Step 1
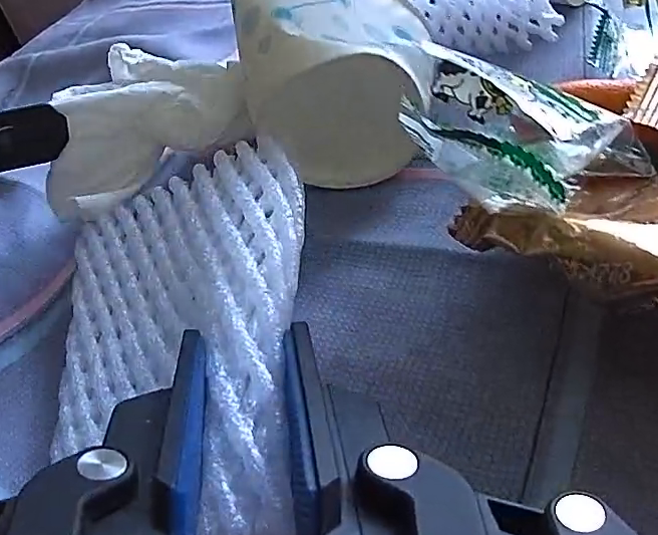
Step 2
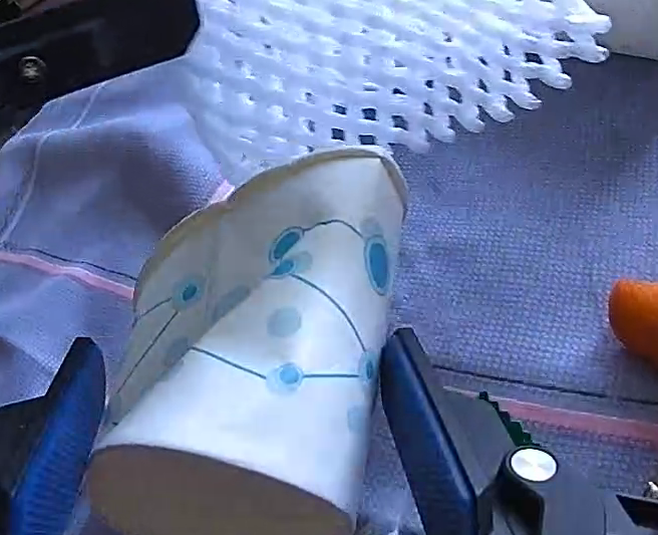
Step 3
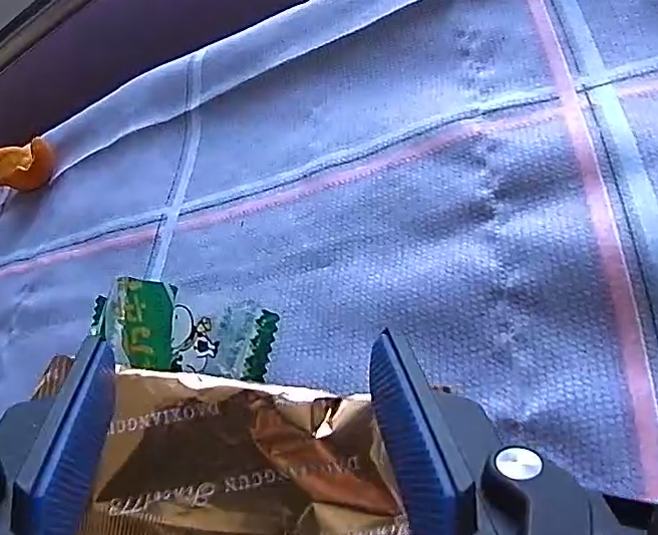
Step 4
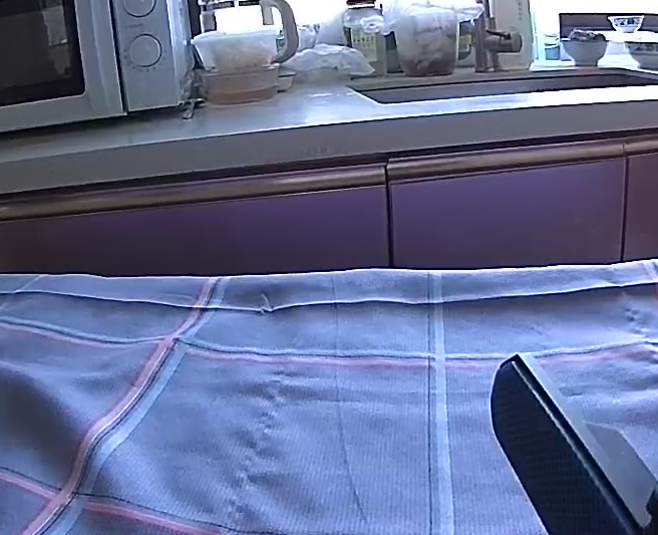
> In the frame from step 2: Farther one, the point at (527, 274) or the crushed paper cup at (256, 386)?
the point at (527, 274)
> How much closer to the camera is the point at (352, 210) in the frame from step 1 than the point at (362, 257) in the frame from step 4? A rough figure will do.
57 centimetres
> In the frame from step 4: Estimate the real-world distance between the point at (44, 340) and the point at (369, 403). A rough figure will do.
24 centimetres
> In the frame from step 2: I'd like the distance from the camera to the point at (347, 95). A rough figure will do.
13 centimetres
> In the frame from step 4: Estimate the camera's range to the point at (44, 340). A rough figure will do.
41 centimetres
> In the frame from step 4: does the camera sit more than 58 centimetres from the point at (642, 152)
yes
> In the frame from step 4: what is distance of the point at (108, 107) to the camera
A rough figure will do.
85 centimetres
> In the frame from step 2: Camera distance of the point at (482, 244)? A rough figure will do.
17 centimetres
